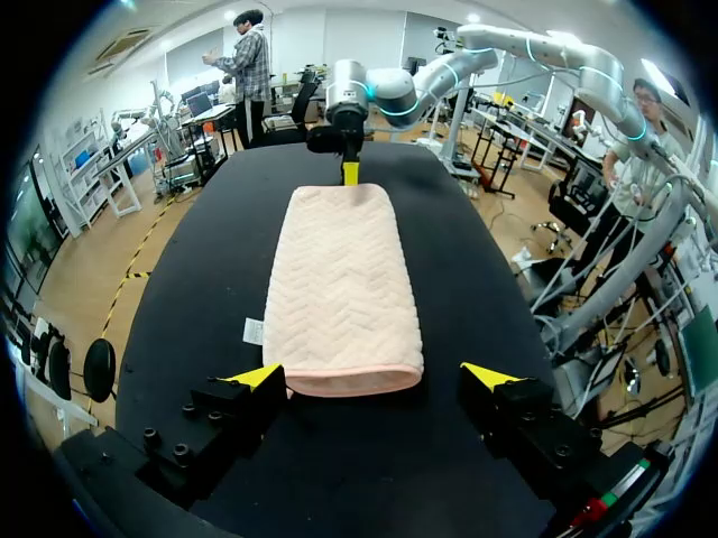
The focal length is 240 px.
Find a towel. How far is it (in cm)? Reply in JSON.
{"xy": [342, 333], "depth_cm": 24.1}
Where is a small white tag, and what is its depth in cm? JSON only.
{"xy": [252, 327], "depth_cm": 25.5}
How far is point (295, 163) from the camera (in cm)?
56.4
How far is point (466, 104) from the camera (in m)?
1.71
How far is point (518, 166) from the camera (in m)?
2.68
